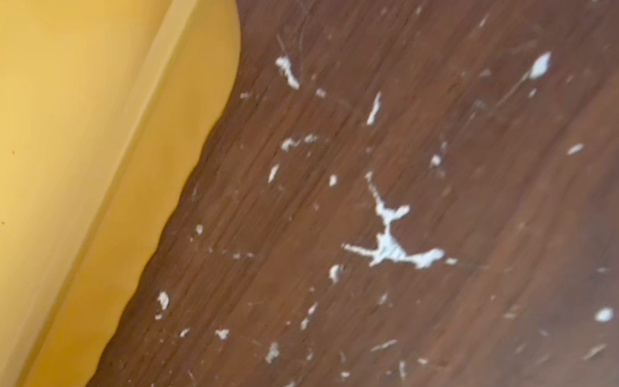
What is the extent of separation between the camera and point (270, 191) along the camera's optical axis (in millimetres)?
181

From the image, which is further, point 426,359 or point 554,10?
point 554,10

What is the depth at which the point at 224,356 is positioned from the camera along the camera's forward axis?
166 mm

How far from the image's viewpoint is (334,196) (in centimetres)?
17.8

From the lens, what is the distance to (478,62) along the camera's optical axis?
186 mm

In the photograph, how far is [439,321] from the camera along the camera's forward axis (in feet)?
0.543

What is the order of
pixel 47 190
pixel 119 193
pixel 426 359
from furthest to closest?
pixel 47 190
pixel 426 359
pixel 119 193

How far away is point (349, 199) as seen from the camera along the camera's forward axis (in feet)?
0.583

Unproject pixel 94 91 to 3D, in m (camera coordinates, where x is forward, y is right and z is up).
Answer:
(0.193, -0.082, 0.038)

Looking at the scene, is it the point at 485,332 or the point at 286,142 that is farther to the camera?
the point at 286,142

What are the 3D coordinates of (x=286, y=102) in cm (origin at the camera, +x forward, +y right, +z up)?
(18.9, -1.0, 2.8)

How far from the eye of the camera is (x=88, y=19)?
202mm

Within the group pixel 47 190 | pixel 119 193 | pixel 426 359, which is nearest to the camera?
pixel 119 193

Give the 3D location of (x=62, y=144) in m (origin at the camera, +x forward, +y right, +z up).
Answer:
(0.189, -0.095, 0.019)

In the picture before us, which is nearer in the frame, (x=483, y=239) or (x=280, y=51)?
(x=483, y=239)

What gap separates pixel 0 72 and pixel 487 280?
19.5 cm

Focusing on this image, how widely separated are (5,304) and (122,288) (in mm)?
64

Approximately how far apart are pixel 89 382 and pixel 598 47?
0.183 meters

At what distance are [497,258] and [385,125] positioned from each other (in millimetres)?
50

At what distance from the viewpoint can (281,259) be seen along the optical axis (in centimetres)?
17.4

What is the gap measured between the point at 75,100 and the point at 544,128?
0.155 m

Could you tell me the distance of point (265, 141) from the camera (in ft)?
0.609

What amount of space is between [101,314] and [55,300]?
3.8cm
